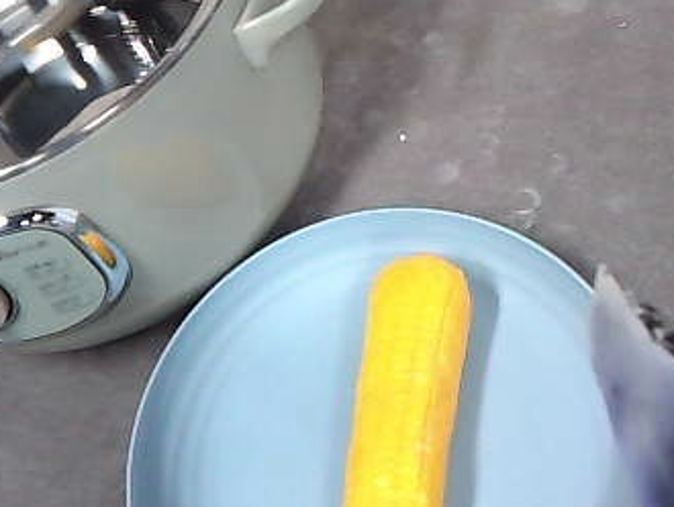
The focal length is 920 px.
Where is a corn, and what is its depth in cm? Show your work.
Pixel: (419, 301)
Edges: (353, 427), (450, 441)
Span in the image = √((450 - 353)² + (441 - 427)²) = 98 px
Actual span ≈ 3.5 cm
Distance from the camera = focal length · actual span / span in the image = 920 · 3.5 / 98 = 32.9 cm
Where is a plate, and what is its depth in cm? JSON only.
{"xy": [244, 418], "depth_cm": 38.9}
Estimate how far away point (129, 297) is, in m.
0.39
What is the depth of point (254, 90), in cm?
38.9
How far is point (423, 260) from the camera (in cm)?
37.4
